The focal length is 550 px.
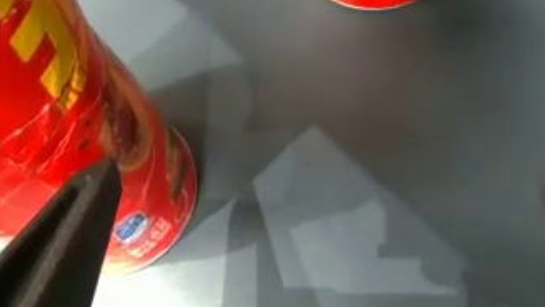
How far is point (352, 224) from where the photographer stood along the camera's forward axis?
0.725 ft

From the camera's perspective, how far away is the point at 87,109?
0.13 meters

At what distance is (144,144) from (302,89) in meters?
0.10

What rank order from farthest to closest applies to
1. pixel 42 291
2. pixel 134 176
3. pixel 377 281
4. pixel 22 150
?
1. pixel 377 281
2. pixel 134 176
3. pixel 22 150
4. pixel 42 291

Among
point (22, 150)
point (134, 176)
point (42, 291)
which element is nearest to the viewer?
point (42, 291)

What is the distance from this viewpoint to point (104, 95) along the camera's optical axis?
0.442ft

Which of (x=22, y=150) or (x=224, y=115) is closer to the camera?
(x=22, y=150)

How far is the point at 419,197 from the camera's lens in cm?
22.4

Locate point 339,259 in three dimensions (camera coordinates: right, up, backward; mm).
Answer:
(27, -43, -215)

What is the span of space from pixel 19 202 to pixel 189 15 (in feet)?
0.52

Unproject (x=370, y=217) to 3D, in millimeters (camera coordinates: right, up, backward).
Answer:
(40, -27, -222)

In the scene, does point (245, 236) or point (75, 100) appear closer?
point (75, 100)

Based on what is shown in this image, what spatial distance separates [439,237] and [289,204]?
0.205ft

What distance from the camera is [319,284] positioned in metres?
0.21

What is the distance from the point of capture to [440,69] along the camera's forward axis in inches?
9.68

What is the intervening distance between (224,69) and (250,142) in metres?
0.04

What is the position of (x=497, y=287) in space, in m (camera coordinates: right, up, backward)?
(0.088, -0.053, -0.207)

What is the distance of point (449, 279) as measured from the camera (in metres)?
0.21

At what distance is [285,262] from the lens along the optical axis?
0.707ft

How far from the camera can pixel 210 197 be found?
228mm

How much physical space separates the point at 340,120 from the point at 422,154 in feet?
0.12

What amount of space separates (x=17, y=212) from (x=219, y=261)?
0.10 m

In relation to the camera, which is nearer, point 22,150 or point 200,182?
point 22,150
